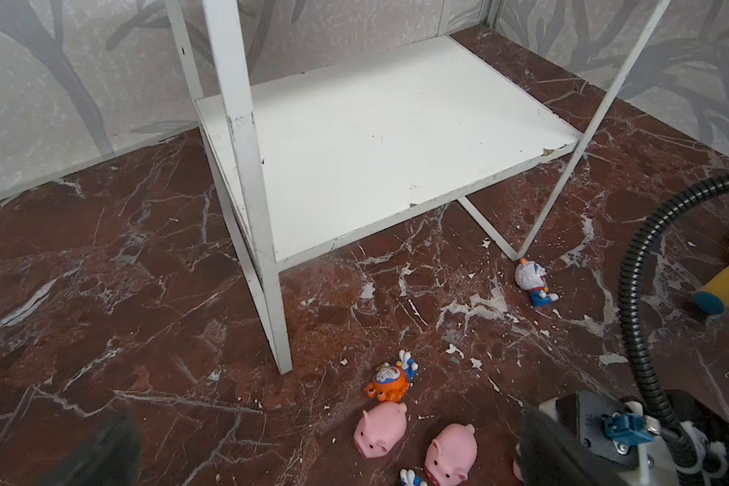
Find the depth of the white-blue figurine at 535,281. I need it in cm.
about 40.7 cm
Horizontally speaking, is the white-blue figurine at 535,281 right of the tool tip? (yes/no)
yes
What about the orange figurine at 390,382, within 50 cm of the jaw tips? (yes/no)
yes
